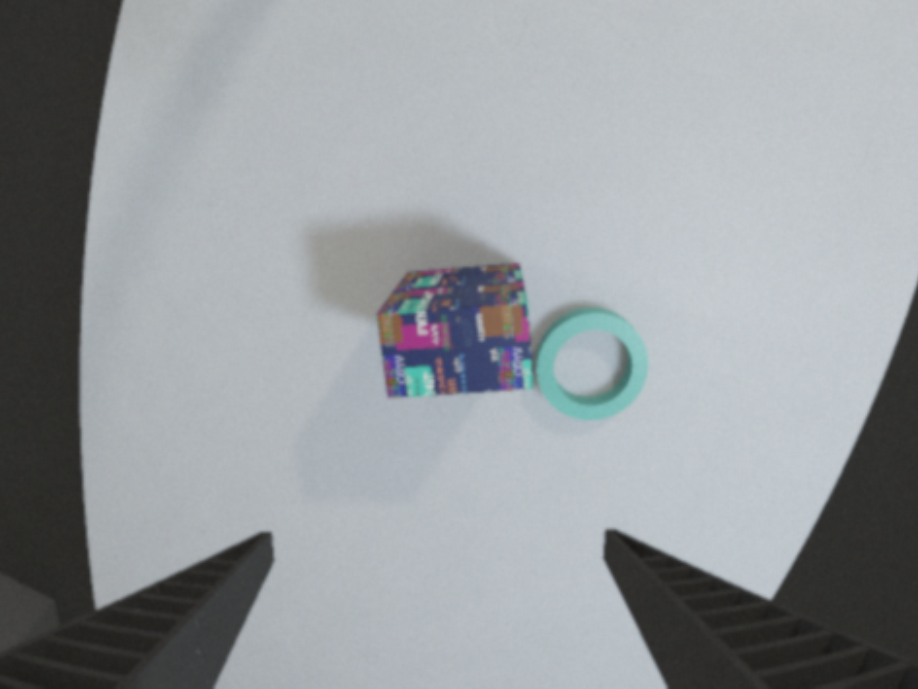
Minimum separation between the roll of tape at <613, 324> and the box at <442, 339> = 0.019 m
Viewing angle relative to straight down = 18 degrees
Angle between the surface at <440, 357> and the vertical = 90 degrees
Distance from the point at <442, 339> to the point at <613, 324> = 0.200 m
